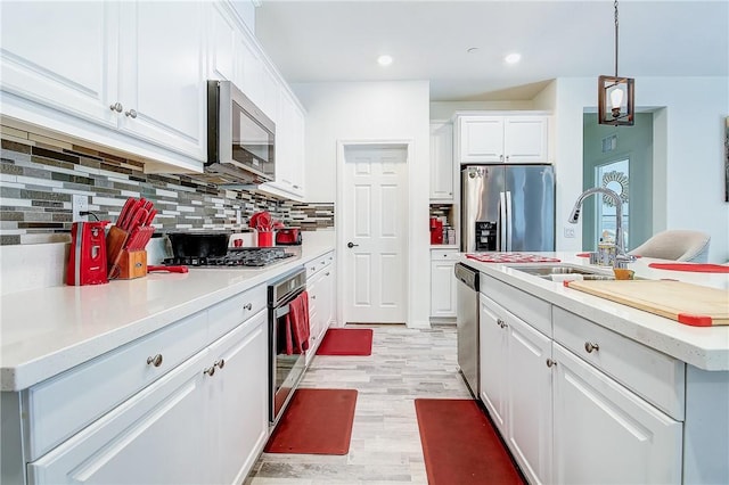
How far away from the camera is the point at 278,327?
1.84 meters

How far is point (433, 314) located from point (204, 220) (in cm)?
270

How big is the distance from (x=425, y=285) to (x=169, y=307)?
3.42 m

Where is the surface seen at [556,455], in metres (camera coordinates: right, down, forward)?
(0.62, 0.69, 1.21)

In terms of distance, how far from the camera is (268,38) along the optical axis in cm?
322

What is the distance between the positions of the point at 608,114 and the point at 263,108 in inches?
88.4

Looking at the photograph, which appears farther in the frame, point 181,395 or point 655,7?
point 655,7

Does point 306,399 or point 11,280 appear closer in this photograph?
point 11,280

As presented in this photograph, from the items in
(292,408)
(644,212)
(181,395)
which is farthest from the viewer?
(644,212)

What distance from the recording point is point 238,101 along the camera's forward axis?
75.9 inches

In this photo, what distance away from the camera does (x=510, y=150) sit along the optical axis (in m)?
4.18

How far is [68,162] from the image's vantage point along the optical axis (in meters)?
1.36

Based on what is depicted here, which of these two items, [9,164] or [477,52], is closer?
[9,164]

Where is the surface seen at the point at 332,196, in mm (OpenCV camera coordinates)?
(-357, -508, 4156)

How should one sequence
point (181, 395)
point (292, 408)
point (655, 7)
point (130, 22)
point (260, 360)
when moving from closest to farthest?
1. point (181, 395)
2. point (130, 22)
3. point (260, 360)
4. point (292, 408)
5. point (655, 7)

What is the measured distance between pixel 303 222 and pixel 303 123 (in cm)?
107

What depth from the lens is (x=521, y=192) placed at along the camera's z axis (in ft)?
13.1

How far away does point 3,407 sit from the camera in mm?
561

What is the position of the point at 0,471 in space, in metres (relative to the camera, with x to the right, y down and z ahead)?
(-0.55, 0.35, 0.57)

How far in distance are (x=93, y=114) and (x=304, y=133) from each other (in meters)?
3.14

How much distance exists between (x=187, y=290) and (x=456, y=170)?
11.8 ft

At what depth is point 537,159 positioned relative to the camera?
13.7 ft

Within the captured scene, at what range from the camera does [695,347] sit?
648 millimetres
